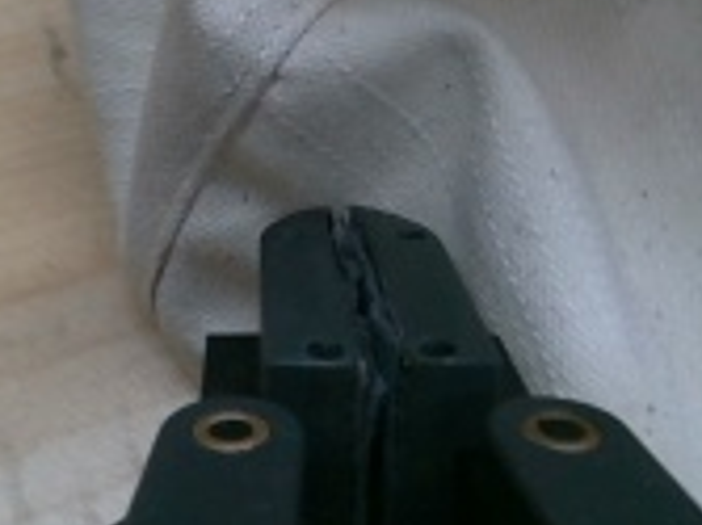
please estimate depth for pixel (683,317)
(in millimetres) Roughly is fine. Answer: about 119 millimetres
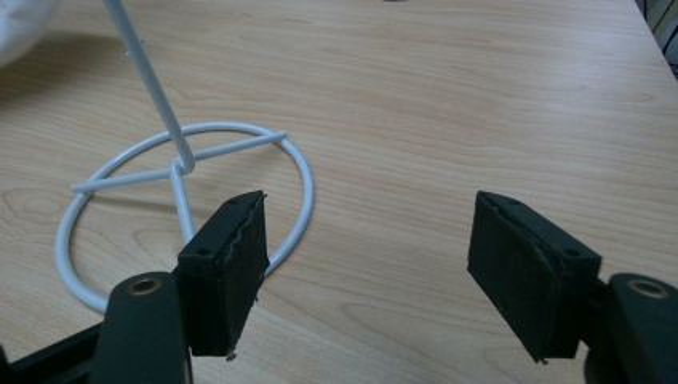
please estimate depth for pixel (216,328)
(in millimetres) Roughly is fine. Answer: about 71 millimetres
